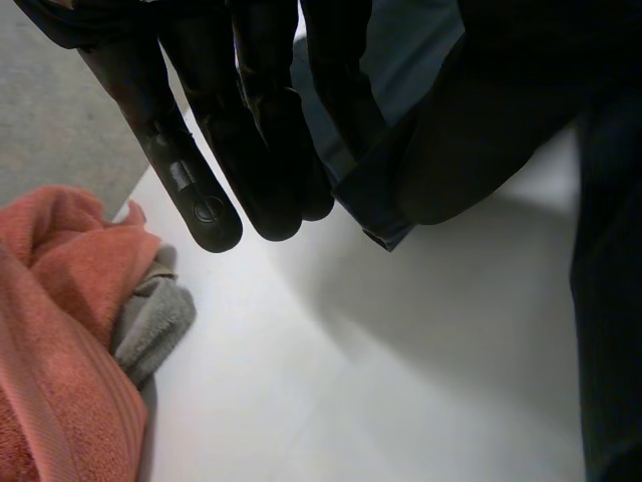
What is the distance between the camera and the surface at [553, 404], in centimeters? approximately 12.3 centimeters
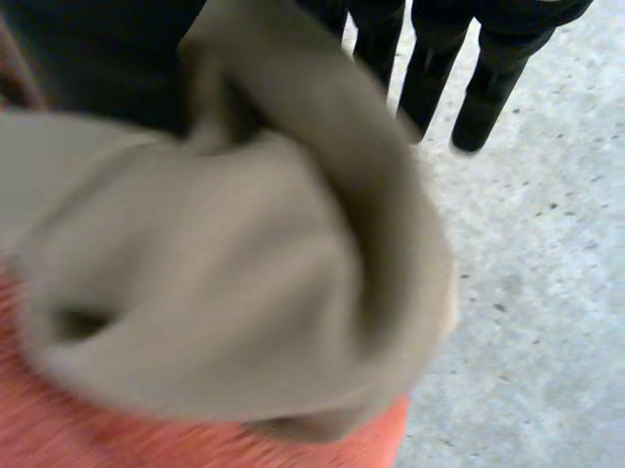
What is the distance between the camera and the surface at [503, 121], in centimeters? approximately 50.3 centimeters
